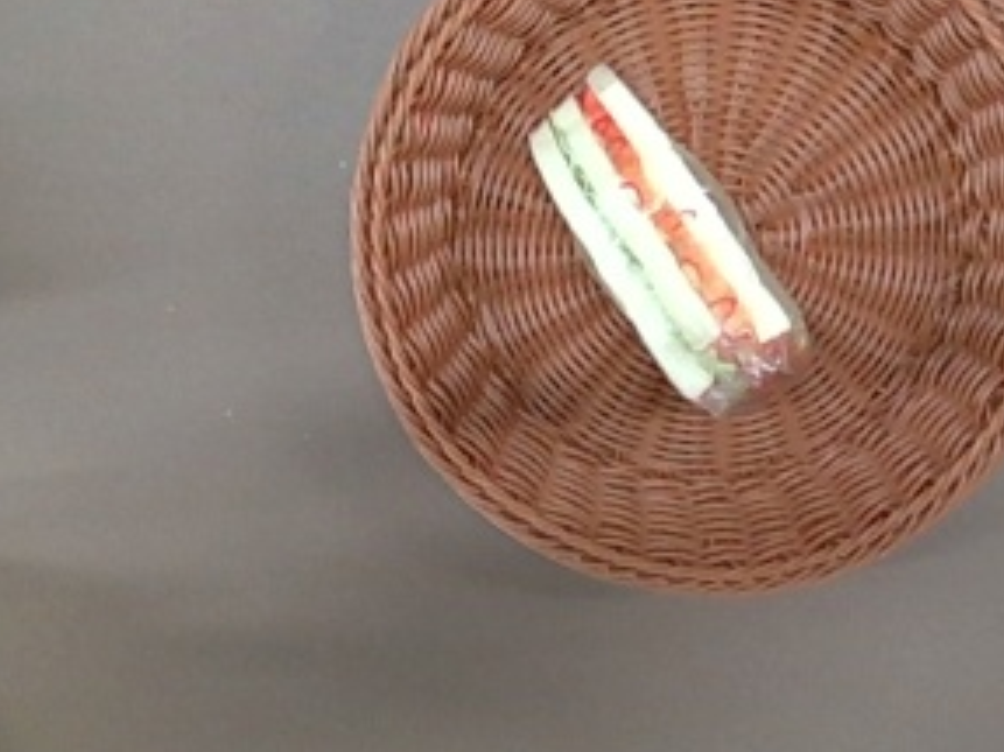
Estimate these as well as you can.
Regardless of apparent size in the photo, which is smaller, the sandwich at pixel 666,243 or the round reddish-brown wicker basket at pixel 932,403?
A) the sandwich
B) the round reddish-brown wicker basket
A) the sandwich

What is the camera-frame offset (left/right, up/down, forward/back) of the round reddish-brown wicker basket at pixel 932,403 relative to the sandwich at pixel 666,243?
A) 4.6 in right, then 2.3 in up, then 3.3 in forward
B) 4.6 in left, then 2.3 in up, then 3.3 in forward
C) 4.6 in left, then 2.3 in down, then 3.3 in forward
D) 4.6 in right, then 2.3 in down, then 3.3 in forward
D) 4.6 in right, then 2.3 in down, then 3.3 in forward

